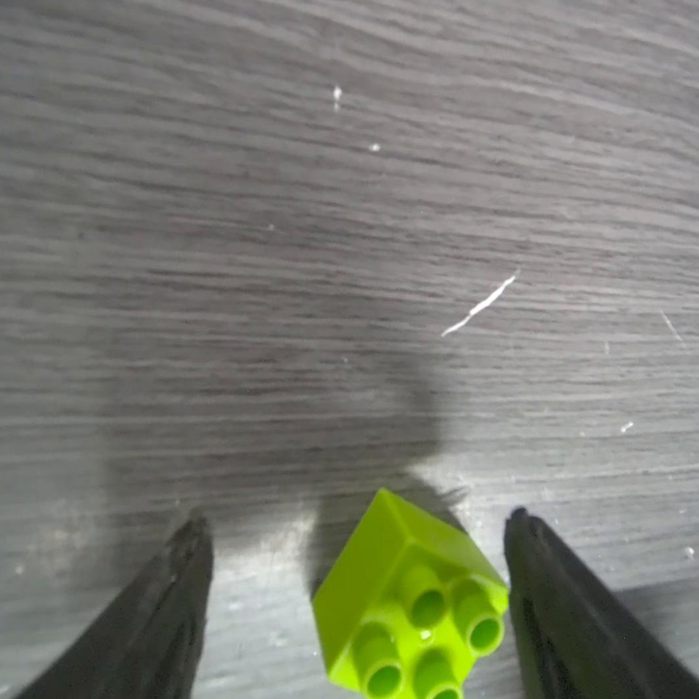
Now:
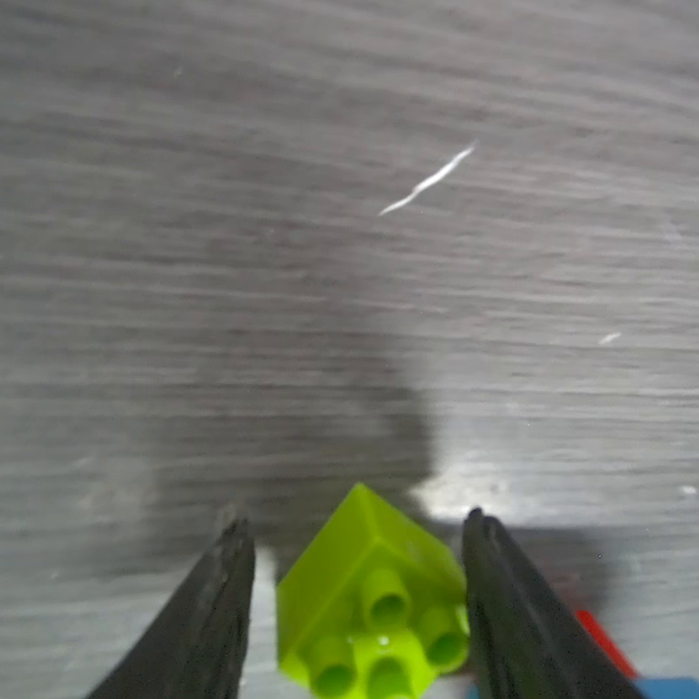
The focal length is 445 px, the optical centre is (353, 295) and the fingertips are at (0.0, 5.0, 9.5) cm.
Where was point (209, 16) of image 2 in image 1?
[300, 177]
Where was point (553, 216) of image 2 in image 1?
[581, 328]
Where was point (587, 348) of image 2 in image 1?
[608, 437]
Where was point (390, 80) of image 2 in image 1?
[449, 223]
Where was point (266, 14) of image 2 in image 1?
[347, 173]
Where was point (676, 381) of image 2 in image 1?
[680, 458]
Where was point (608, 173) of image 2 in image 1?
[626, 288]
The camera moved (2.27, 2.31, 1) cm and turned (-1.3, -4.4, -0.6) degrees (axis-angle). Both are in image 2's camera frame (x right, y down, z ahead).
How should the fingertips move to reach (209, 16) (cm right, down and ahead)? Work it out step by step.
Same point in image 1: (300, 177)
Lens distortion: small
With the camera's turn undone = (300, 177) rotated by (1.3, 4.4, 0.6) degrees = (335, 167)
Shift in y = 167 − 16 = 151 px
Pixels from centre = 167 − 295 = -128 px
Depth = (focal length × move down − pixels from centre × move ahead) / shift = (445 × 2.31 − (-128) × 1) / 151 = (1027.95 − (-128)) / 151 = 1155.95 / 151 = 7.7 cm
Right of the camera ≈ -2.5 cm
Down from the camera ≈ -4.5 cm
From the fingertips = (right, down, depth) − fingertips = (-2.5, -4.5, 7.7) − (0.0, 5.0, 9.5) = (-2.5, -9.5, -1.8) cm
Between the fingers? no
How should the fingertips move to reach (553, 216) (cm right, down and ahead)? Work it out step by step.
Same point in image 1: (581, 328)
Lens distortion: small
With the camera's turn undone = (581, 328) rotated by (1.3, 4.4, 0.6) degrees = (625, 322)
Shift in y = 322 − 216 = 106 px
Pixels from centre = 322 − 295 = 27 px
Depth = (focal length × move down − pixels from centre × move ahead) / shift = (445 × 2.31 − 27 × 1) / 106 = (1027.95 − 27) / 106 = 1000.95 / 106 = 9.4 cm
Right of the camera = (x − centre x) × depth / focal length = (553 − 353) × 9.4 / 445 = 4.2 cm
Down from the camera = (y − centre y) × depth / focal length = (216 − 295) × 9.4 / 445 = -1.7 cm
From the fingertips = (right, down, depth) − fingertips = (4.2, -1.7, 9.4) − (0.0, 5.0, 9.5) = (4.2, -6.7, -0.1) cm
Between the fingers? no
